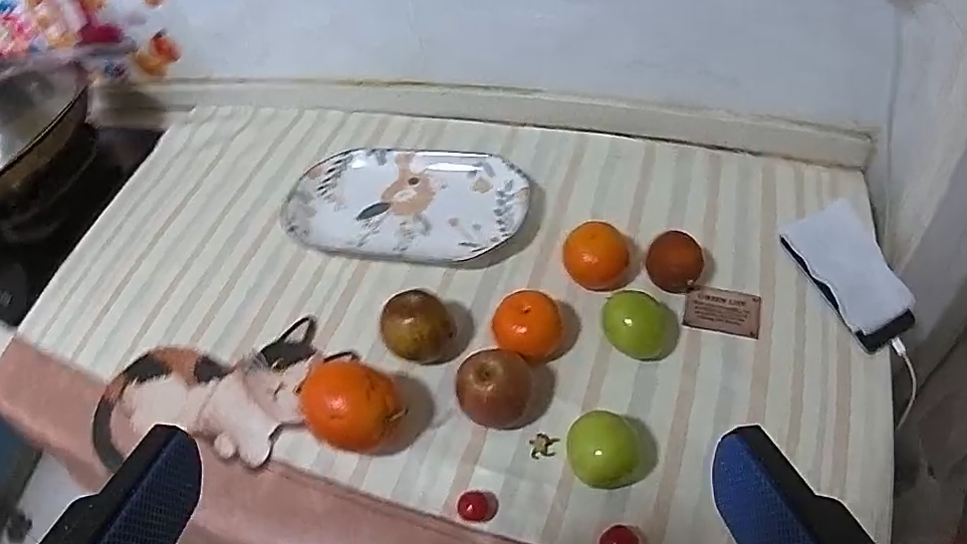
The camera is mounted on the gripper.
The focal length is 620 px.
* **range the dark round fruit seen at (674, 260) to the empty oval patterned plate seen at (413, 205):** 283 mm
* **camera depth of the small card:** 521 mm
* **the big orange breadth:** 83 mm
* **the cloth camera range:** 492 mm
